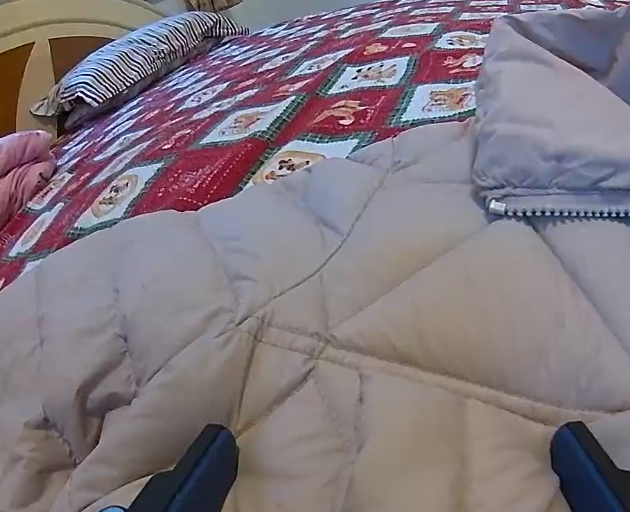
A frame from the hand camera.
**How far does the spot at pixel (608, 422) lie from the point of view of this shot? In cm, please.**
8.5 cm

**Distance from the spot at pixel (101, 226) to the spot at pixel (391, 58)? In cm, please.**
34.5 cm

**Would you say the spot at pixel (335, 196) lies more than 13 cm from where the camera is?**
Yes

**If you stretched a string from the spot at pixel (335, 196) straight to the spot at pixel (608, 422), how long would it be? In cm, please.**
13.4 cm

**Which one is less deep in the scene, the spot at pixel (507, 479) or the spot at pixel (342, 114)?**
The spot at pixel (507, 479)

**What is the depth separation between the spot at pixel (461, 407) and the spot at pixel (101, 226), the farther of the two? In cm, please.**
23.9 cm

